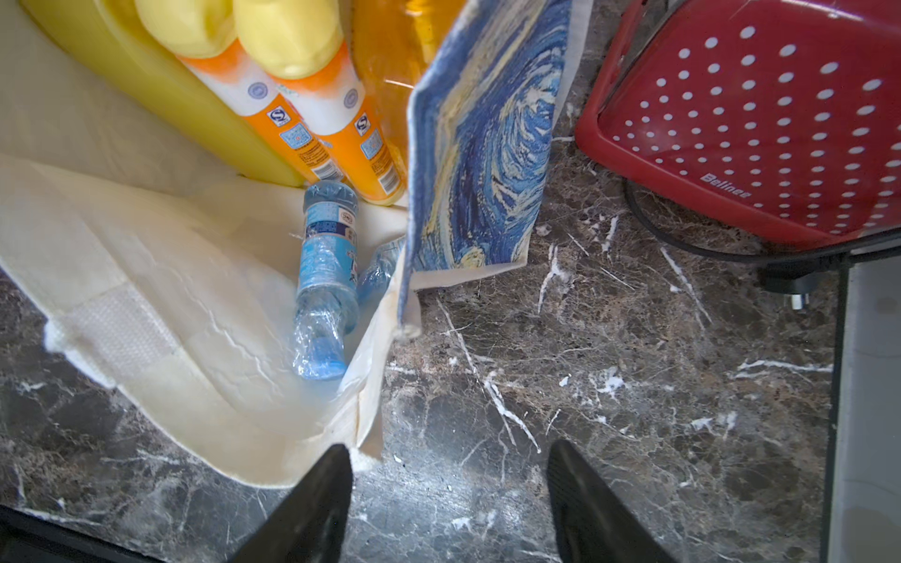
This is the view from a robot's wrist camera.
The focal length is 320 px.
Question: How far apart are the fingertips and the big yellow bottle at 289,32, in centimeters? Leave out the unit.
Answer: 18.0

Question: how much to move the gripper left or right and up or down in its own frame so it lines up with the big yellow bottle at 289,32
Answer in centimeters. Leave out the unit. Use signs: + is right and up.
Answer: (-7.5, 11.8)

